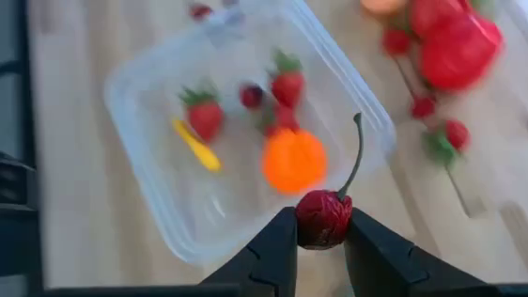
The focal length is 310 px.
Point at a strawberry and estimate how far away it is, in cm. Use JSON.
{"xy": [287, 84], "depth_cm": 26.1}
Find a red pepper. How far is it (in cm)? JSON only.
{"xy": [461, 50], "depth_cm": 23.5}
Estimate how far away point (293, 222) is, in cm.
9.2
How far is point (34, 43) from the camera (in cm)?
34.1
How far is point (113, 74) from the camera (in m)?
0.319
